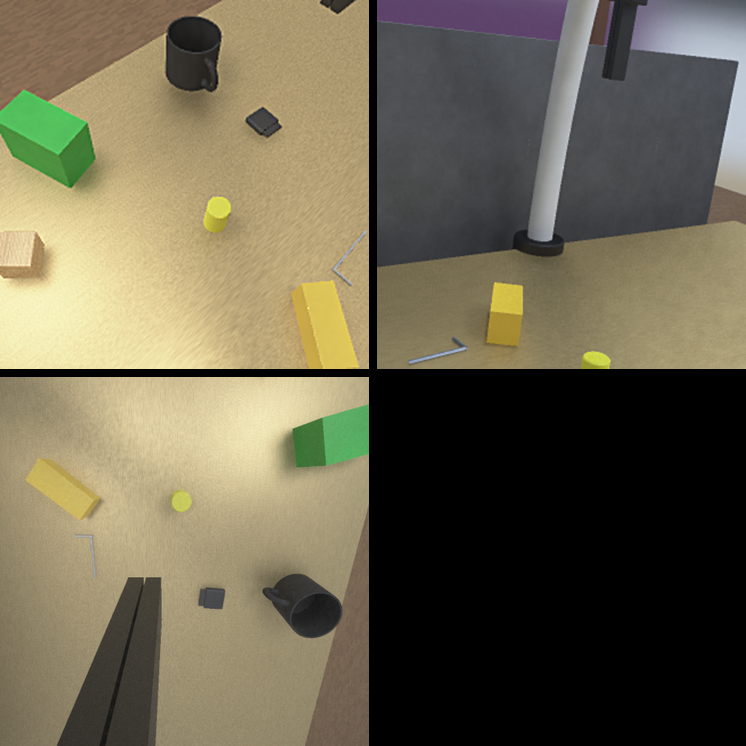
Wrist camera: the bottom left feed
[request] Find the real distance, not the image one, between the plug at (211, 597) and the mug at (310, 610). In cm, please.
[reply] 18.8 centimetres
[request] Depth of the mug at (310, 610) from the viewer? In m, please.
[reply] 0.503 metres
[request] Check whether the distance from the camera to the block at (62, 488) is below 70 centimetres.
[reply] yes
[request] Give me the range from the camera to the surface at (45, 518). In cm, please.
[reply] 43.3 centimetres
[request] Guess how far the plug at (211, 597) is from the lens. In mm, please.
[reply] 485 millimetres
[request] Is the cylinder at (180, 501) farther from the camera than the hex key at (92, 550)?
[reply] no
